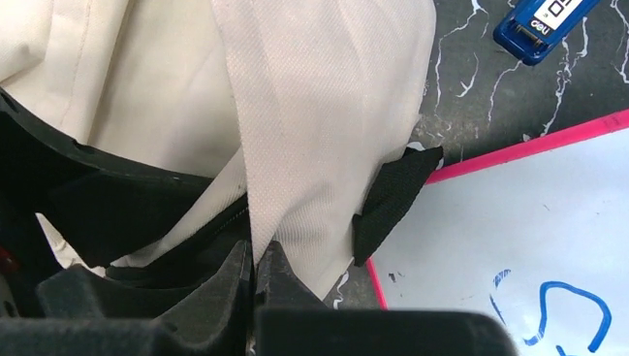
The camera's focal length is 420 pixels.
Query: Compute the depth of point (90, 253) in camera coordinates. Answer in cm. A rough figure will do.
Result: 17 centimeters.
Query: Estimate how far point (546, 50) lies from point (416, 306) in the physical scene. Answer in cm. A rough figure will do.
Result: 16 centimeters.
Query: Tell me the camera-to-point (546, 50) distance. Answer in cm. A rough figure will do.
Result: 24 centimeters.
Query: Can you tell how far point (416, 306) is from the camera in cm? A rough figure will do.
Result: 24 centimeters.
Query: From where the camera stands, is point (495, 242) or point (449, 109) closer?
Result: Point (495, 242).
